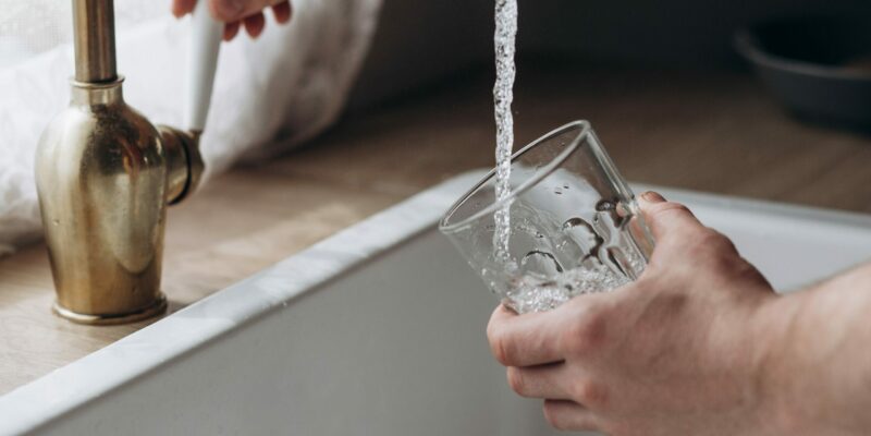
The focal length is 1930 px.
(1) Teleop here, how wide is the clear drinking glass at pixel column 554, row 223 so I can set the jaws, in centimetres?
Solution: Approximately 8 centimetres
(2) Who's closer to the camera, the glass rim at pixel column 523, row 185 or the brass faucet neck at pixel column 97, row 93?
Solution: The glass rim
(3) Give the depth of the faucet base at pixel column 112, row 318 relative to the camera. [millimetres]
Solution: Approximately 970 millimetres
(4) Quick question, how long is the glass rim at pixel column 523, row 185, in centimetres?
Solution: Approximately 8 centimetres
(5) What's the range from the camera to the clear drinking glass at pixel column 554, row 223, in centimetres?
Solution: Approximately 83 centimetres
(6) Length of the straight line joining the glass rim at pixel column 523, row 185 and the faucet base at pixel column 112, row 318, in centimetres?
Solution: Approximately 27 centimetres
